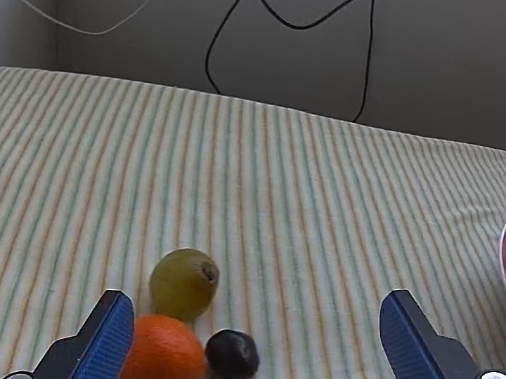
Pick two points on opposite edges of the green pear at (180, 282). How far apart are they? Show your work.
Physical size ≈ 3.0 cm
Edges: (152, 273), (214, 293)
Size in pixels = √((214 - 152)² + (293 - 273)²) = 65 px
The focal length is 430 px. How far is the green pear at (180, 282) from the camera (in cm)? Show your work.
Depth = focal length × physical size / size in pixels = 430 × 3.0 / 65 = 19.8 cm
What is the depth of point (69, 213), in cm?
23.1
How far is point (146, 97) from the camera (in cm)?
33.1
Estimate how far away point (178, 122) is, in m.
0.315
